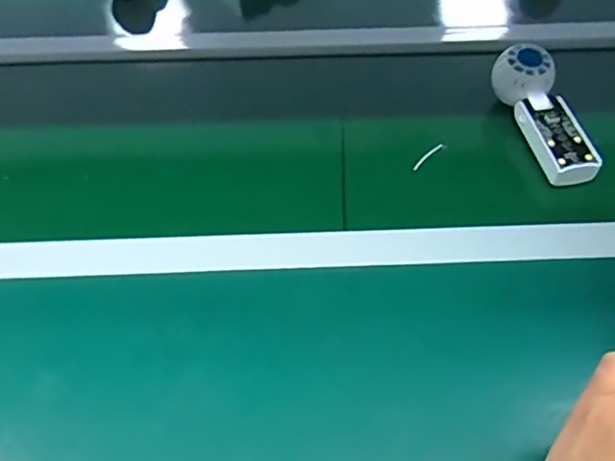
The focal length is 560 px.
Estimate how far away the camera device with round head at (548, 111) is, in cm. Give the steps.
Opposite edges: (510, 46), (578, 185)
Actual size ≈ 16.0 cm
Apparent size = √((578 − 510)² + (185 − 46)²) = 155 px
Depth = focal length × actual size ÷ apparent size = 560 × 16.0 ÷ 155 = 57.8 cm
